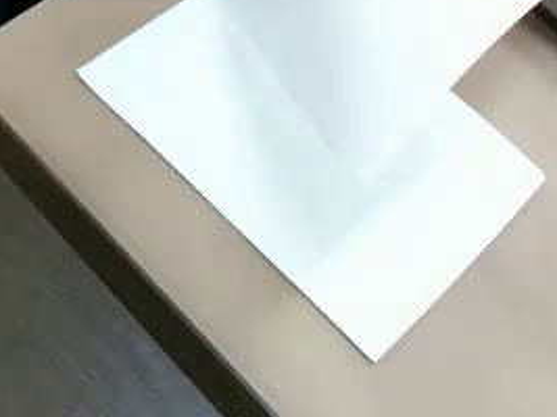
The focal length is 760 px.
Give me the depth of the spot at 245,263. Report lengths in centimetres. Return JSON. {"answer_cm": 49.2}
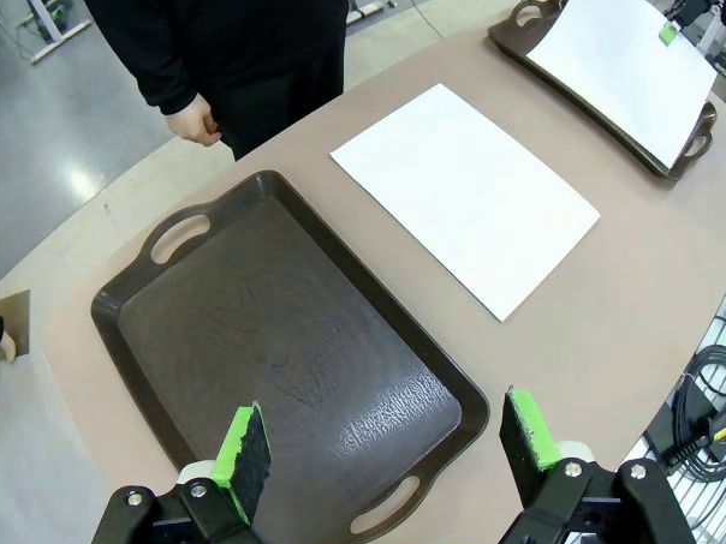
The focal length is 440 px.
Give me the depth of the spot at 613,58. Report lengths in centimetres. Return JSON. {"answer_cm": 55.5}
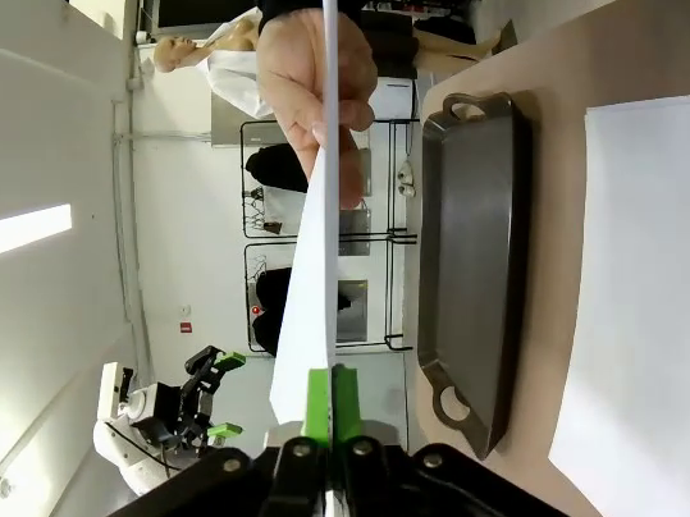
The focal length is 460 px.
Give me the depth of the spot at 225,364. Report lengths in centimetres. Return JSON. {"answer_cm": 57.0}
